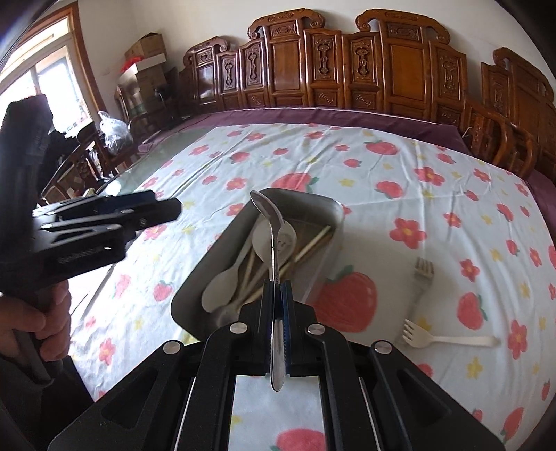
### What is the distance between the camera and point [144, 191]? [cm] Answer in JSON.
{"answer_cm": 17.7}

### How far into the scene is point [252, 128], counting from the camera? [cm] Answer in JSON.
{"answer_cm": 62.3}

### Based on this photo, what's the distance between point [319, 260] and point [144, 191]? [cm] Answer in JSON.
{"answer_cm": 21.3}

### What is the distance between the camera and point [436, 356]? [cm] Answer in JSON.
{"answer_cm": 14.7}

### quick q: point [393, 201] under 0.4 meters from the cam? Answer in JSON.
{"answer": true}

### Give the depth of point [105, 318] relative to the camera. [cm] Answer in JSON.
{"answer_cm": 24.3}

